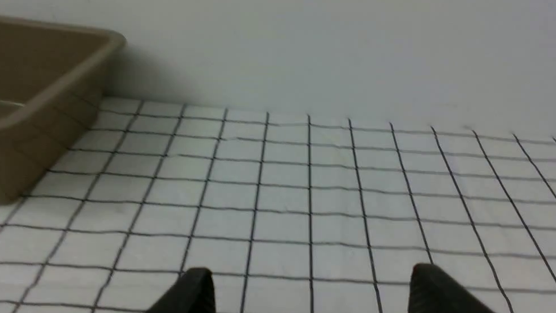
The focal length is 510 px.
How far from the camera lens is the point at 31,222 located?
16.09 inches

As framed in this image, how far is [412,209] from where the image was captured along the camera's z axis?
0.449 metres

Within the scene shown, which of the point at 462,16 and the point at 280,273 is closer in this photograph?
the point at 280,273

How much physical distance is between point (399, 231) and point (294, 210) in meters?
0.089

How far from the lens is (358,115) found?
1.935 feet

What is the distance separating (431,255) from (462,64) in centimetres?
24.2

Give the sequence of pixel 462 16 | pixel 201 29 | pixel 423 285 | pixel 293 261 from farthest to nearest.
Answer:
pixel 201 29 → pixel 462 16 → pixel 293 261 → pixel 423 285

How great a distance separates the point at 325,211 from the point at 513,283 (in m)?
0.157

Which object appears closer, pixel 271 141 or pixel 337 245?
pixel 337 245

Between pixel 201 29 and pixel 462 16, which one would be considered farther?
pixel 201 29

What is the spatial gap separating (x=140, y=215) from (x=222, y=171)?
93 mm

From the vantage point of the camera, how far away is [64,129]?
0.473 meters

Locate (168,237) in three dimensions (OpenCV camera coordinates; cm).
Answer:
(-8.5, 6.3, 40.2)

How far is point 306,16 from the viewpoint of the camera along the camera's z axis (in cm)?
53.6

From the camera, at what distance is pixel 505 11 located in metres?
0.513

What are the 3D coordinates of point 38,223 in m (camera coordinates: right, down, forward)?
(-0.187, 0.053, 0.409)

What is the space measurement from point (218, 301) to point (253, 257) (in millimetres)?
50

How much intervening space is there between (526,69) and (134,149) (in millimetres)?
415

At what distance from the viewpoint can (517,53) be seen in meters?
0.535

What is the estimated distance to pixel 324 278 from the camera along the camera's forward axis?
37.2cm

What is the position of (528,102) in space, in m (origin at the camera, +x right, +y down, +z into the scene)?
(0.277, -0.059, 0.562)

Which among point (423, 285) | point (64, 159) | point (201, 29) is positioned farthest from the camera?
point (201, 29)

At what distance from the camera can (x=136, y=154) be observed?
502 mm
